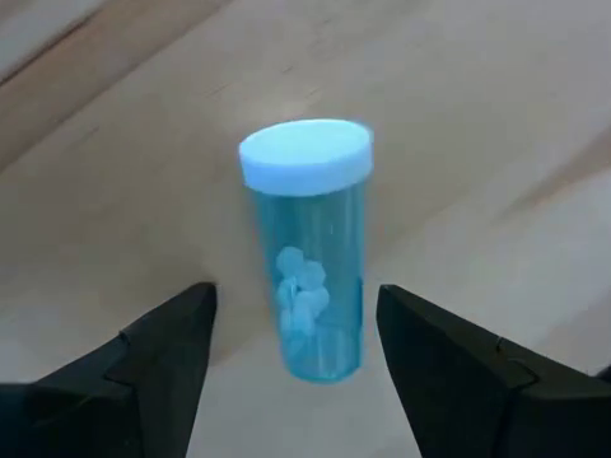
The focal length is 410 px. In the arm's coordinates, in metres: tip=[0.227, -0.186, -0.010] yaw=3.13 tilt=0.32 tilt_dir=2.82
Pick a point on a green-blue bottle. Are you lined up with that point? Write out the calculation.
Green-blue bottle: pixel (308, 266)
Going straight down, the gripper lands at: (294, 291)
Error right in the picture ≈ 0.004 m
Error up in the picture ≈ 0.008 m
Picture right, in the arm's axes = (cos(yaw), sin(yaw)) = (cos(3.13), sin(3.13)) = (-1.000, 0.012)
Picture up, in the arm's axes = (-sin(yaw), cos(yaw)) = (-0.012, -1.000)
Move = error right × picture right + error up × picture up = 0.004 × (-1.000, 0.012) + 0.008 × (-0.012, -1.000) = (-0.004, -0.008) m
Goal = tip + move = (0.227, -0.186) + (-0.004, -0.008) = (0.223, -0.194) m
Distance to move = √((-0.004)² + (-0.008)²) = 0.009 m
Lined up (within 0.02 m)? 0.009 < 0.02, so yes
